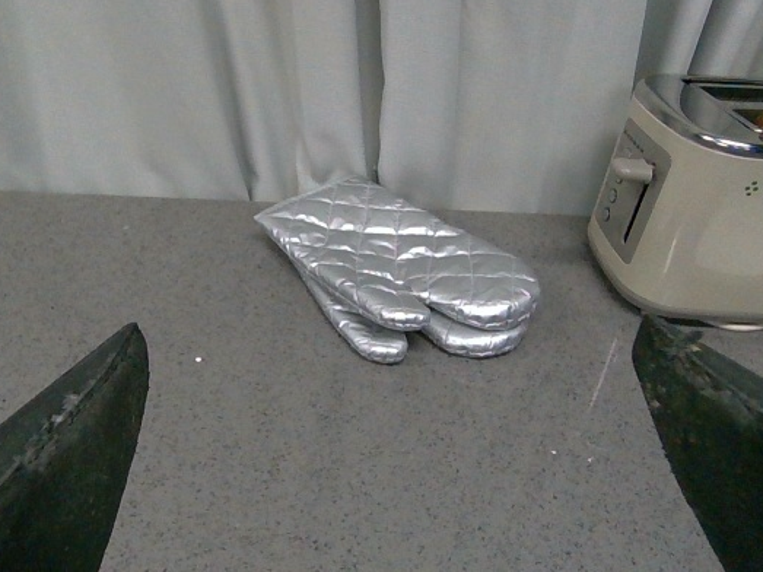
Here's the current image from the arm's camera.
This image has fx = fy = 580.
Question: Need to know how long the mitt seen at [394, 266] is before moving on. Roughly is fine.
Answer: 11 inches, roughly.

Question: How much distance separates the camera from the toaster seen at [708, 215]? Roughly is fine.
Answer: The camera is 19 inches from the toaster seen at [708, 215].

